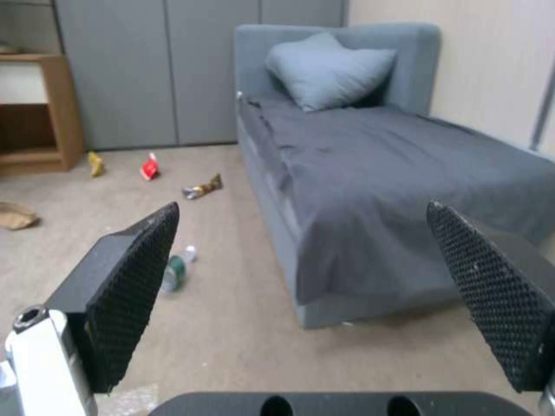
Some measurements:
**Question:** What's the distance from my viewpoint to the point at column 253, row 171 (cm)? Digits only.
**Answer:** 120

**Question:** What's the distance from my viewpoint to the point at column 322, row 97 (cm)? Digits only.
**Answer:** 116

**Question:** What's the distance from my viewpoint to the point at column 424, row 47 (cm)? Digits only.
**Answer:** 111

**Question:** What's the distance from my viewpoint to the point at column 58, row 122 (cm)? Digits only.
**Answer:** 146

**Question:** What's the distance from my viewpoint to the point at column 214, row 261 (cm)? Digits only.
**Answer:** 88

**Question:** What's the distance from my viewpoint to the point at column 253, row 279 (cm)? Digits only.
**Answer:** 81

